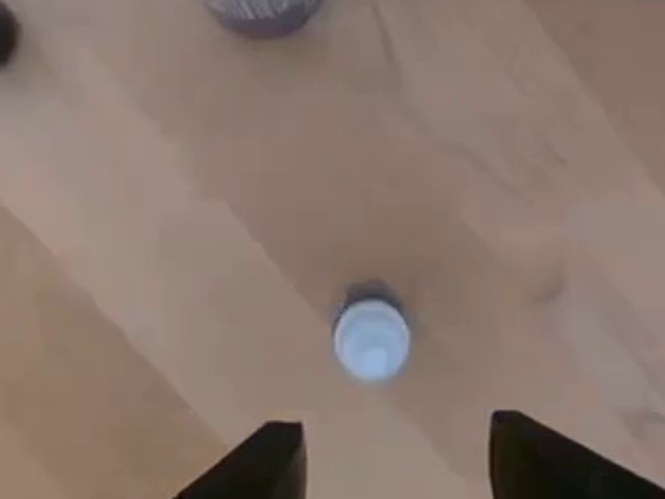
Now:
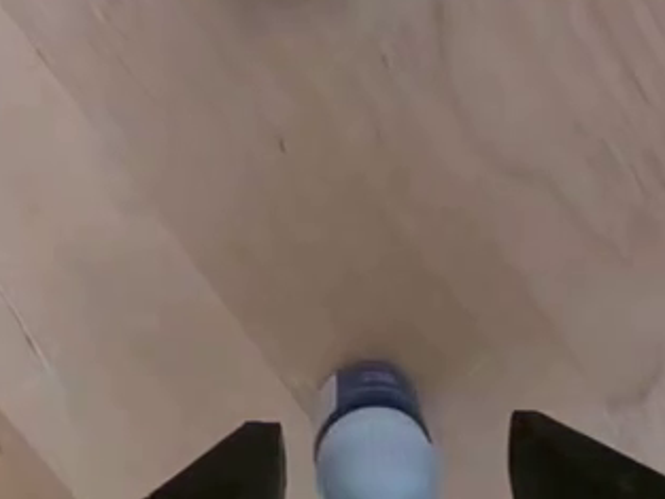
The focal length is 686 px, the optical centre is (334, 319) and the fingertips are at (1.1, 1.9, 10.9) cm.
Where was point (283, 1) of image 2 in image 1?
[292, 59]
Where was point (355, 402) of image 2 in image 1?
[356, 300]
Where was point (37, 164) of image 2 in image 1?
[140, 175]
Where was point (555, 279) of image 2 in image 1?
[483, 218]
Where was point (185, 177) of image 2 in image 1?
[235, 174]
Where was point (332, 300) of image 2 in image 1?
[336, 245]
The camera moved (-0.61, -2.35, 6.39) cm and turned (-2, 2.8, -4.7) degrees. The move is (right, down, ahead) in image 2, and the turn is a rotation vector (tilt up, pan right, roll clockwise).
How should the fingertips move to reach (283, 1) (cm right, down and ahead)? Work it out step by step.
Same point in image 1: (292, 59)
Lens distortion: small
Corrected for the turn = (292, 59) rotated by (2, -2.8, 4.7) degrees = (280, 26)
Disparity in y = 26 - 1 = 25 px
Pixels from centre = 26 - 319 = -293 px
Depth = (focal length * move down - pixels from centre * move ahead) / disparity = (686 * (-2.35) - (-293) * 6.39) / 25 = (-1612.1 - (-1872.27)) / 25 = 260.17 / 25 = 10.4 cm
Right of the camera = (x - centre x) * depth / focal length = (283 - 334) * 10.4 / 686 = -0.8 cm
Down from the camera = (y - centre y) * depth / focal length = (1 - 319) * 10.4 / 686 = -4.8 cm
Offset = (right, down, depth) - fingertips = (-0.8, -4.8, 10.4) - (1.1, 1.9, 10.9) = (-1.9, -6.7, -0.5) cm
Is that point where the fingertips would close? no
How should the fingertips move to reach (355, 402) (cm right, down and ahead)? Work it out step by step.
Same point in image 1: (356, 300)
Lens distortion: small
Corrected for the turn = (356, 300) rotated by (2, -2.8, 4.7) degrees = (325, 277)
Disparity in y = 277 - 402 = -125 px
Pixels from centre = 277 - 319 = -42 px
Depth = (focal length * move down - pixels from centre * move ahead) / disparity = (686 * (-2.35) - (-42) * 6.39) / (-125) = (-1612.1 - (-268.38)) / (-125) = -1343.72 / (-125) = 10.7 cm
Right of the camera = (x - centre x) * depth / focal length = (355 - 334) * 10.7 / 686 = 0.3 cm
Down from the camera = (y - centre y) * depth / focal length = (402 - 319) * 10.7 / 686 = 1.3 cm
Offset = (right, down, depth) - fingertips = (0.3, 1.3, 10.7) - (1.1, 1.9, 10.9) = (-0.8, -0.6, -0.2) cm
Is that point where the fingertips would close? yes
